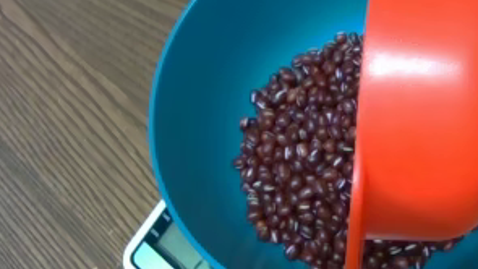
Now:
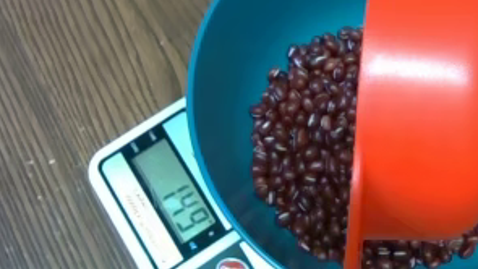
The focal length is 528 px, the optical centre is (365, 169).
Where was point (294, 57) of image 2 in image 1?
[257, 101]
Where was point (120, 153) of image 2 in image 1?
[145, 242]
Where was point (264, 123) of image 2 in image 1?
[248, 171]
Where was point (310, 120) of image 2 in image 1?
[286, 153]
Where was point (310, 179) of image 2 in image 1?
[304, 207]
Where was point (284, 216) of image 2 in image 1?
[291, 249]
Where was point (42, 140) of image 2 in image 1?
[81, 253]
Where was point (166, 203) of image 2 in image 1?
out of view
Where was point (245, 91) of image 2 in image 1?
[222, 148]
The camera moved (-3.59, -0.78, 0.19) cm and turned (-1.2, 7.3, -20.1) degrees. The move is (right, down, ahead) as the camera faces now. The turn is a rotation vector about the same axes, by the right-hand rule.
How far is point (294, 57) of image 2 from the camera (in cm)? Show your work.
In image 1: (257, 101)
Lens distortion: small
Corrected for the turn = (257, 101) rotated by (1.2, -7.3, 20.1) degrees = (219, 41)
Disparity in x = 219 − 294 = -75 px
Pixels from centre = 219 − 365 = -146 px
Depth = (focal length × move right − pixels from centre × move ahead) / disparity = (528 × (-3.59) − (-146) × 0.19) / (-75) = (-1895.52 − (-27.74)) / (-75) = -1867.78 / (-75) = 24.9 cm
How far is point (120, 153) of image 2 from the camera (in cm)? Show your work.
In image 1: (145, 242)
Lens distortion: small
Corrected for the turn = (145, 242) rotated by (1.2, -7.3, 20.1) degrees = (52, 138)
Disparity in x = 52 − 120 = -68 px
Pixels from centre = 52 − 365 = -313 px
Depth = (focal length × move right − pixels from centre × move ahead) / disparity = (528 × (-3.59) − (-313) × 0.19) / (-68) = (-1895.52 − (-59.47)) / (-68) = -1836.05 / (-68) = 27.0 cm
